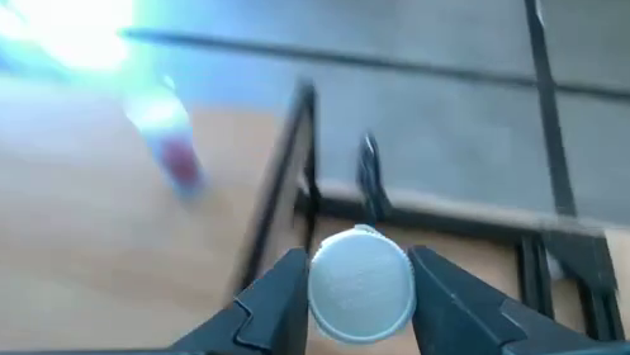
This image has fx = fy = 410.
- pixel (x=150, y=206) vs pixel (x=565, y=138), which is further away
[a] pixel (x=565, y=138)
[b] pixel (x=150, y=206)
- a
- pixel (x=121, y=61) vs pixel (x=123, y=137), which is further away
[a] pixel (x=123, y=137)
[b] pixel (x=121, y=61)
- b
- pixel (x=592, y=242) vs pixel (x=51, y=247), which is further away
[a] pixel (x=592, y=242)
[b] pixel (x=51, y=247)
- a
